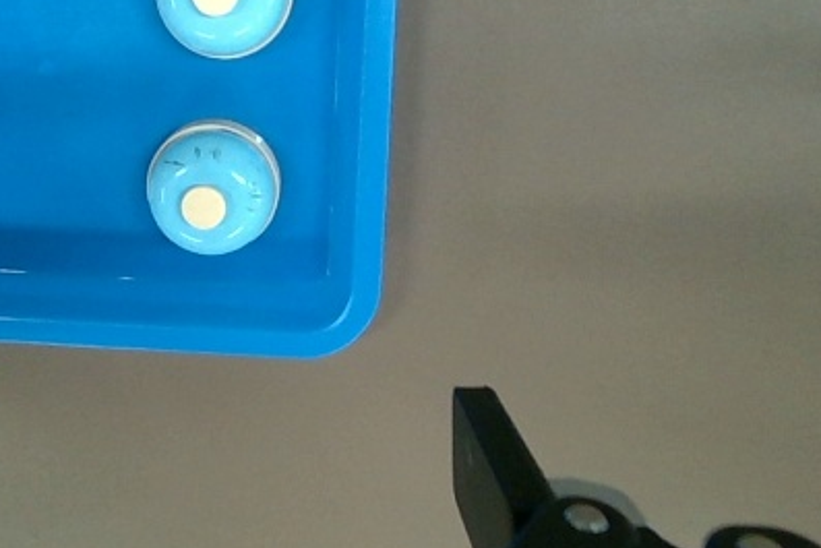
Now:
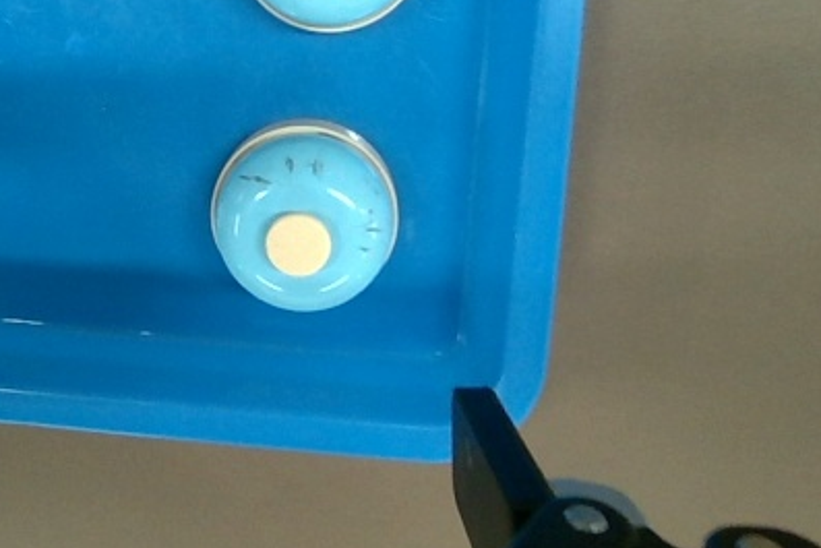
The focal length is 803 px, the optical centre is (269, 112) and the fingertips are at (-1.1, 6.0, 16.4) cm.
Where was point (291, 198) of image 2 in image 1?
[198, 176]
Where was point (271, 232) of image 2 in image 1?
[185, 200]
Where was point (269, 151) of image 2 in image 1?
[184, 143]
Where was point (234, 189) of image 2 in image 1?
[161, 170]
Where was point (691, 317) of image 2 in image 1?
[491, 254]
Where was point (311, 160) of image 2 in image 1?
[212, 149]
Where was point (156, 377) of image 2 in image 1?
[107, 305]
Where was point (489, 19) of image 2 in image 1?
[337, 46]
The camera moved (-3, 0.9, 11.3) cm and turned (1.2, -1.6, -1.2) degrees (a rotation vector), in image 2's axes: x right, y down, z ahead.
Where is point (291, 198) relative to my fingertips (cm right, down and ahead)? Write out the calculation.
In image 1: (198, 176)
Lens distortion: small
Corrected for the turn = (198, 176) rotated by (-1.2, 1.6, 1.2) degrees = (219, 192)
Disparity in x = 219 − 291 = -72 px
Pixels from centre = 219 − 269 = -50 px
Depth = (focal length × move right − pixels from centre × move ahead) / disparity = (803 × (-3) − (-50) × 11.3) / (-72) = (-2409 − (-565)) / (-72) = -1844 / (-72) = 25.6 cm
Right of the camera = (x − centre x) × depth / focal length = (291 − 269) × 25.6 / 803 = 0.7 cm
Down from the camera = (y − centre y) × depth / focal length = (198 − 112) × 25.6 / 803 = 2.7 cm
From the fingertips = (right, down, depth) − fingertips = (0.7, 2.7, 25.6) − (-1.1, 6.0, 16.4) = (1.8, -3.3, 9.2) cm
Between the fingers? no
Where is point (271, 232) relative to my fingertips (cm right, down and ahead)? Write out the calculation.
In image 1: (185, 200)
Lens distortion: small
Corrected for the turn = (185, 200) rotated by (-1.2, 1.6, 1.2) degrees = (205, 215)
Disparity in x = 205 − 271 = -66 px
Pixels from centre = 205 − 269 = -64 px
Depth = (focal length × move right − pixels from centre × move ahead) / disparity = (803 × (-3) − (-64) × 11.3) / (-66) = (-2409 − (-723.2)) / (-66) = -1685.8 / (-66) = 25.5 cm
Right of the camera = (x − centre x) × depth / focal length = (271 − 269) × 25.5 / 803 = 0.1 cm
Down from the camera = (y − centre y) × depth / focal length = (232 − 112) × 25.5 / 803 = 3.8 cm
From the fingertips = (right, down, depth) − fingertips = (0.1, 3.8, 25.5) − (-1.1, 6.0, 16.4) = (1.2, -2.2, 9.1) cm
Between the fingers? no
